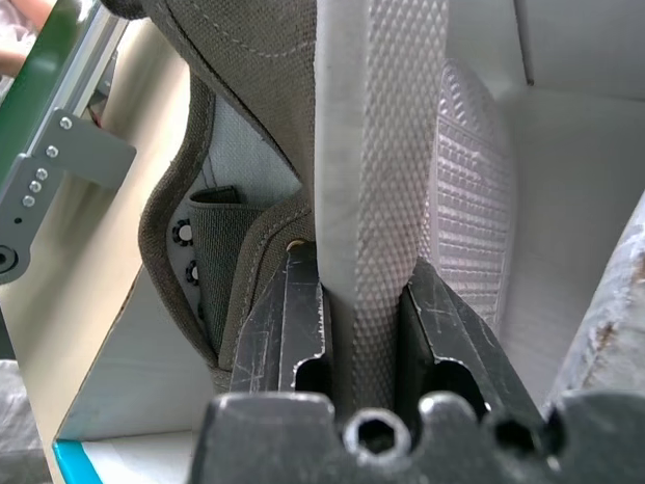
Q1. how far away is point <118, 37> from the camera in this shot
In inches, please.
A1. approx. 12.8 inches

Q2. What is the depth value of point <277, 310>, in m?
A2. approx. 0.065 meters

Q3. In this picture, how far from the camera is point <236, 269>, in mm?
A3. approx. 124 millimeters

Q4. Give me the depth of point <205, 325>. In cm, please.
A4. approx. 14.1 centimeters

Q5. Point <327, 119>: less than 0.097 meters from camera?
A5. yep

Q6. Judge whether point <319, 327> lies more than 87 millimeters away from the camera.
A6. nope

